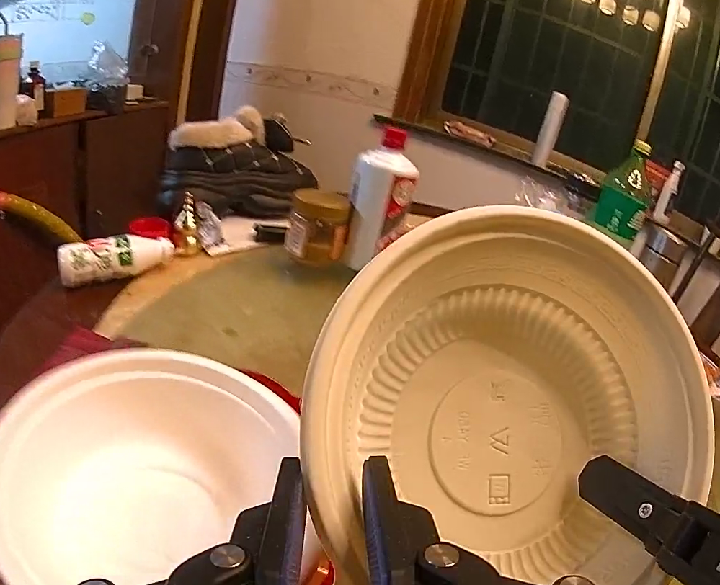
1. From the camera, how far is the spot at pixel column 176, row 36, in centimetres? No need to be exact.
About 132 cm.
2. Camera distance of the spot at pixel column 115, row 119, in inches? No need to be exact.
About 47 in.
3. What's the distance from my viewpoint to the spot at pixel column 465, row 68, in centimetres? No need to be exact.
About 166 cm.
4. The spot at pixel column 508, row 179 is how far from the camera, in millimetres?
About 1638 mm.
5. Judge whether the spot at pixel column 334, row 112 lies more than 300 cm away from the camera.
No.
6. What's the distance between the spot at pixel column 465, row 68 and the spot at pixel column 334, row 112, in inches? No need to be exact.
About 23 in.
